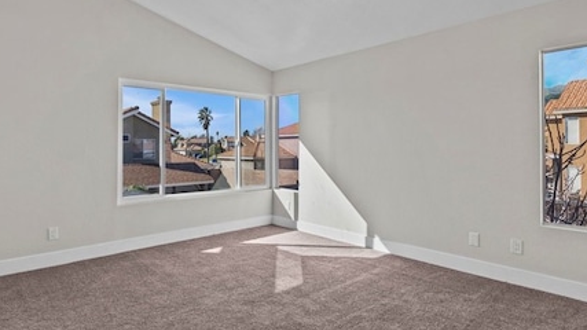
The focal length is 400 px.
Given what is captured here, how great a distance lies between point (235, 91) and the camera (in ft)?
18.1

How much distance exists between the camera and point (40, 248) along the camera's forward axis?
383cm

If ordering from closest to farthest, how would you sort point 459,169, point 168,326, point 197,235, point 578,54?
1. point 168,326
2. point 578,54
3. point 459,169
4. point 197,235

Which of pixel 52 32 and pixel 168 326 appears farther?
pixel 52 32

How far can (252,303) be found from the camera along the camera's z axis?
3150 mm

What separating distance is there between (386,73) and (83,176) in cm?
347

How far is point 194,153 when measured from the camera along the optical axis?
525 centimetres

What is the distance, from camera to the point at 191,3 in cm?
423

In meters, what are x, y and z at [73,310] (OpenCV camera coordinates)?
(-1.63, 1.07, 2.93)

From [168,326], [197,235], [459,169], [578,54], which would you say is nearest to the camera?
[168,326]

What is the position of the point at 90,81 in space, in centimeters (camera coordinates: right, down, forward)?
(-217, -88, 409)

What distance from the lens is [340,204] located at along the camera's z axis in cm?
515

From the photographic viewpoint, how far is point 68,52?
3909mm

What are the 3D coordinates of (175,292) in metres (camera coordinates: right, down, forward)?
(-0.98, 1.04, 3.32)

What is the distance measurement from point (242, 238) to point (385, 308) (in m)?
2.44

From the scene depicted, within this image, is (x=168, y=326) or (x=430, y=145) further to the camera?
(x=430, y=145)

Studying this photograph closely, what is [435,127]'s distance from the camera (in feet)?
13.8

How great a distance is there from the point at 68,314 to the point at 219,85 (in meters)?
3.31

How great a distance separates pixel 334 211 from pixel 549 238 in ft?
7.54

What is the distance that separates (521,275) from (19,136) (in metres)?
4.70

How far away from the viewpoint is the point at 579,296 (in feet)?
11.2

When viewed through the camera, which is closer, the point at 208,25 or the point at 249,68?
the point at 208,25

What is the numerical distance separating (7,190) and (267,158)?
3.40 metres
